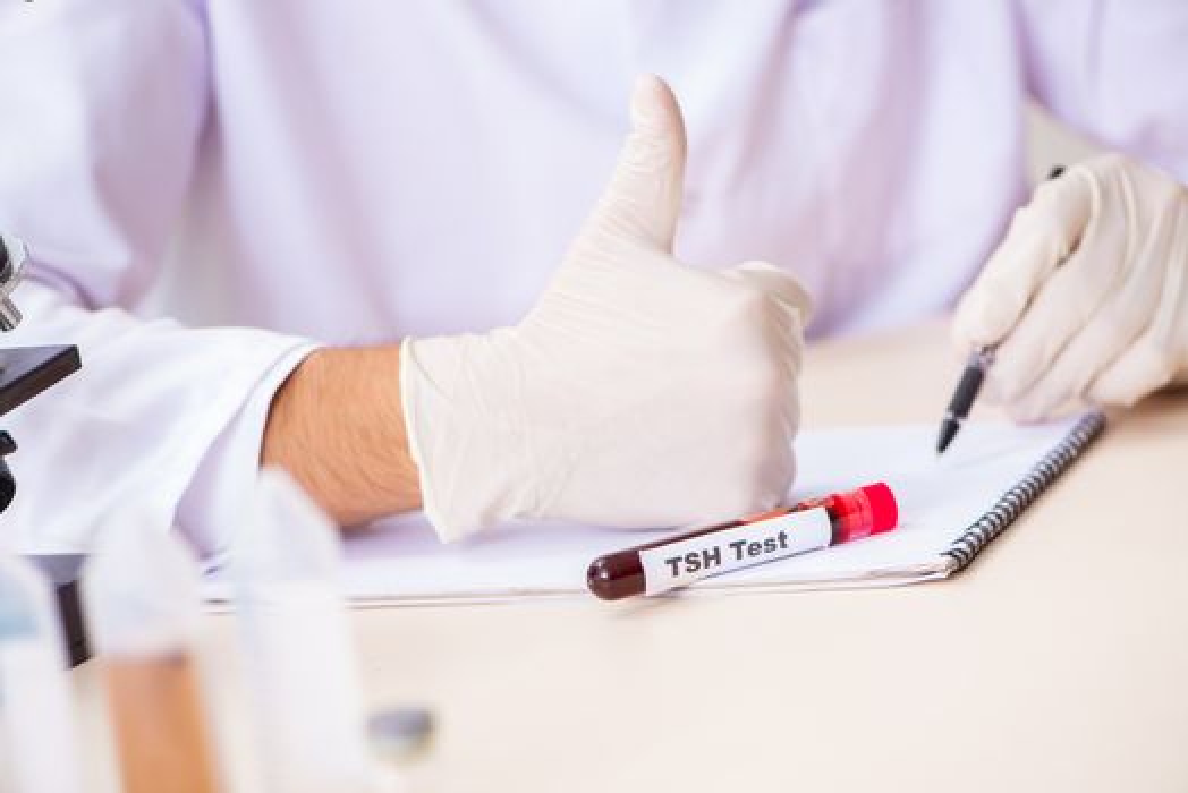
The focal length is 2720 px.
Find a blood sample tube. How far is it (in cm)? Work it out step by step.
Location: (744, 542)
Edge pixels: (588, 583), (894, 504)
Apparent size = √((894 − 588)² + (583 − 504)²) = 316 px
Real size ≈ 8.3 cm
Distance from the camera = focal length × real size ÷ apparent size = 2720 × 8.3 ÷ 316 = 71.4 cm
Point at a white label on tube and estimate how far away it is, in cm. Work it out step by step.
Location: (733, 549)
Edge pixels: (645, 574), (830, 524)
Apparent size = √((830 − 645)² + (574 − 524)²) = 192 px
Real size ≈ 5.1 cm
Distance from the camera = focal length × real size ÷ apparent size = 2720 × 5.1 ÷ 192 = 72.2 cm
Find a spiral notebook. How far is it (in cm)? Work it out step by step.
Location: (826, 461)
Edge pixels: (214, 597), (1098, 433)
Apparent size = √((1098 − 214)² + (597 − 433)²) = 899 px
Real size ≈ 25.0 cm
Distance from the camera = focal length × real size ÷ apparent size = 2720 × 25.0 ÷ 899 = 75.6 cm
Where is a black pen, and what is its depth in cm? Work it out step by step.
Location: (971, 381)
Edge pixels: (939, 454), (1059, 166)
Apparent size = √((1059 − 939)² + (454 − 166)²) = 312 px
Real size ≈ 9.5 cm
Distance from the camera = focal length × real size ÷ apparent size = 2720 × 9.5 ÷ 312 = 82.8 cm
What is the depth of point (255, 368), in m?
0.810
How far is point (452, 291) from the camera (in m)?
0.996
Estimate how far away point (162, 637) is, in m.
0.538
